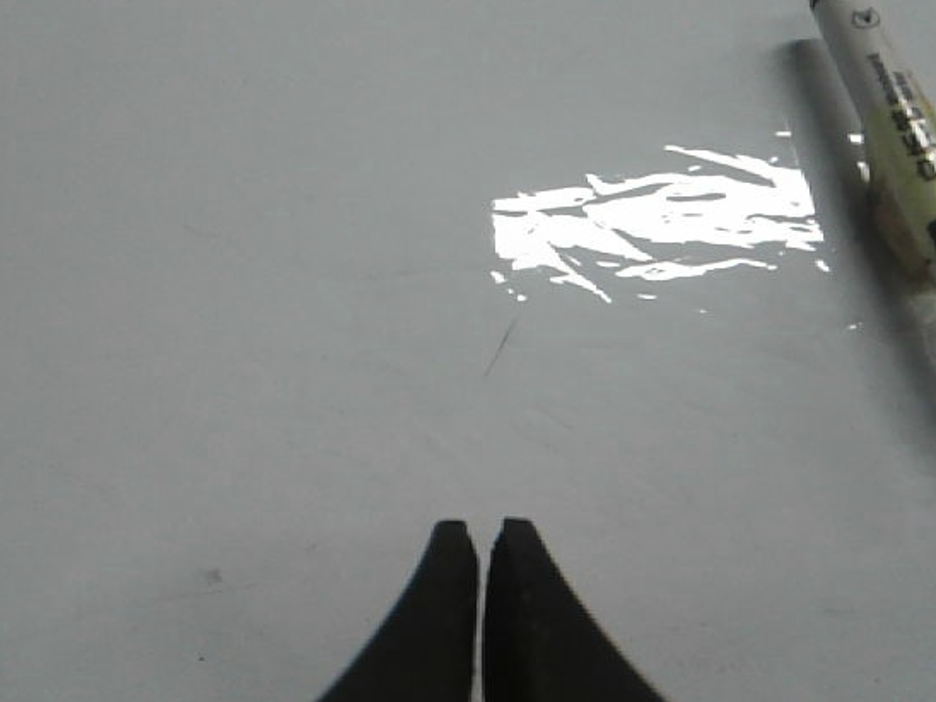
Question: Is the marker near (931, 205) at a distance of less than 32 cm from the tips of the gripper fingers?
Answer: yep

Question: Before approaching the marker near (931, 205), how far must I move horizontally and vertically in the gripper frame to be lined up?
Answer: right: 10.9 cm / up: 3.1 cm

